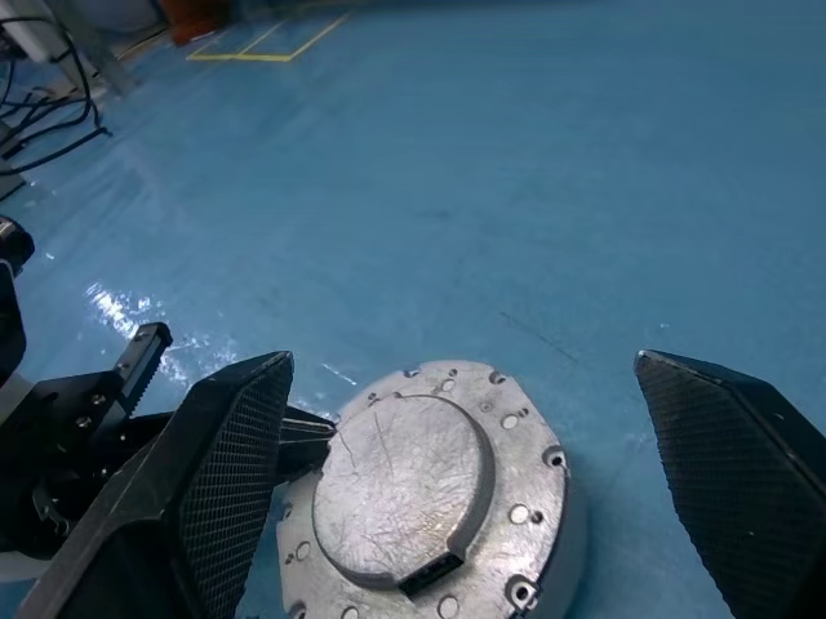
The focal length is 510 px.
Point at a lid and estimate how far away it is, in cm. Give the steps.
Position in the image: (402, 482)
Opposite edges: (375, 587), (432, 396)
Size in the image = √((432 − 375)² + (587 − 396)²) = 199 px
Physical size ≈ 5.6 cm
Distance = focal length × physical size / size in the image = 510 × 5.6 / 199 = 14.4 cm
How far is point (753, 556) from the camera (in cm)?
6.8
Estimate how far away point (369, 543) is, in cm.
13.9
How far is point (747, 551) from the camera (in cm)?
7.0
